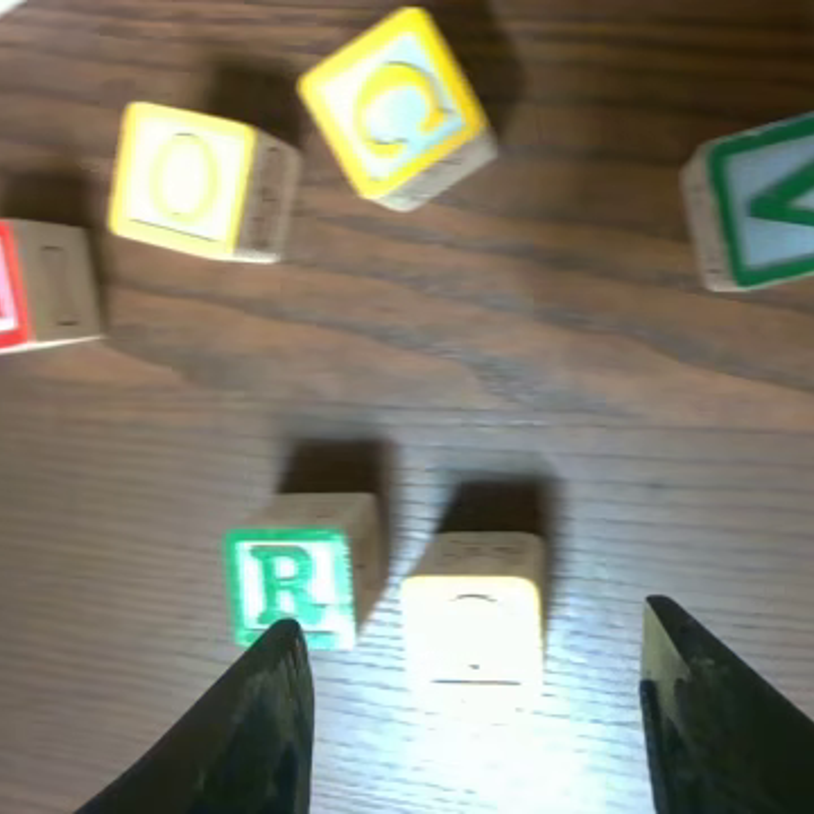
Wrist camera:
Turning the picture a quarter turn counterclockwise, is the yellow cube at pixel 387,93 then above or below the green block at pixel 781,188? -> below
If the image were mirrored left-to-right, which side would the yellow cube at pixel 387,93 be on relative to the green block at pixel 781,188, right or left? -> right
